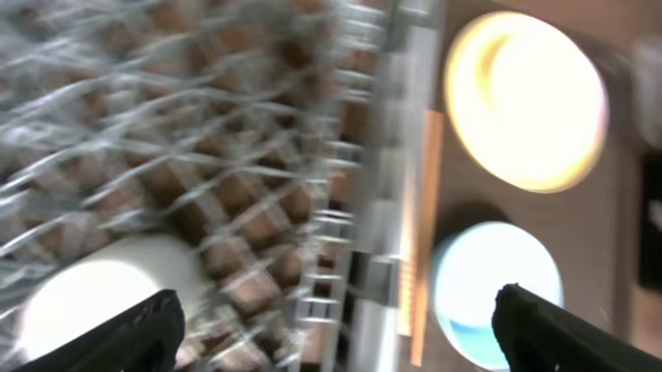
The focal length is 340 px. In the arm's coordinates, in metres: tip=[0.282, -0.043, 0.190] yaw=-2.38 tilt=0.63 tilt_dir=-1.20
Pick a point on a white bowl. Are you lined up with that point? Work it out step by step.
White bowl: at (93, 300)
Spot straight below the gripper: (270, 253)
Gap right in the image ≈ -0.091 m
Gap up in the image ≈ -0.014 m
Image right, in the arm's axes = (cos(yaw), sin(yaw)) = (cos(-2.38), sin(-2.38)) = (-0.724, -0.690)
Image up, in the arm's axes = (-sin(yaw), cos(yaw)) = (0.690, -0.724)
Move = gap right · image right + gap up · image up = -0.091 · (-0.724, -0.690) + (-0.014) · (0.690, -0.724) = (0.056, 0.073) m
Goal = tip + move = (0.282, -0.043) + (0.056, 0.073) = (0.338, 0.030) m
Length of the move = √(0.056² + 0.073²) = 0.092 m
Lined up (within 0.02 m)? 0.092 ≥ 0.02, so no
